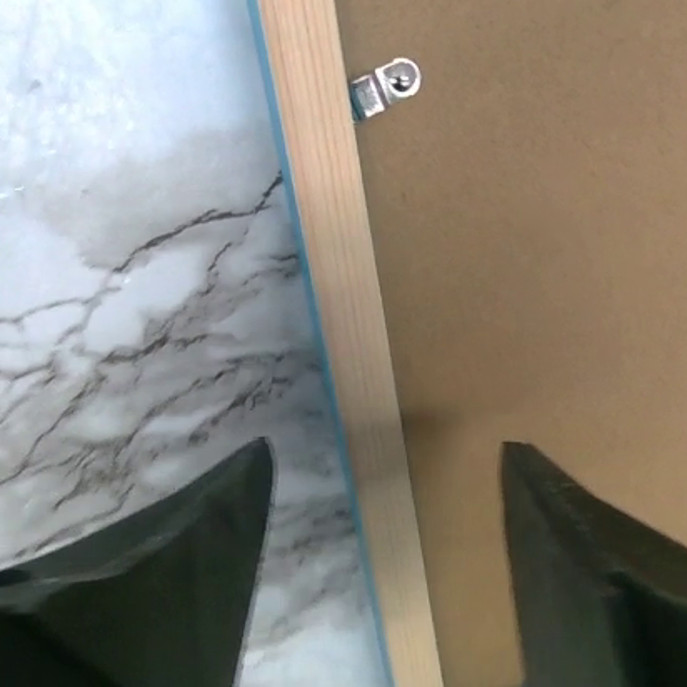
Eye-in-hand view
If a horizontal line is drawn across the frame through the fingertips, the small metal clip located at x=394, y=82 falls above it.
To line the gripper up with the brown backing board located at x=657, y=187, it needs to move 2.7 inches to the right.
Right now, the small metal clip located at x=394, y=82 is 3.3 inches from the gripper tips.
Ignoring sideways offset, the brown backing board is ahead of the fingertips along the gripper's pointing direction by 2.6 inches.
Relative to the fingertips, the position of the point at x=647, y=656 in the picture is lower.
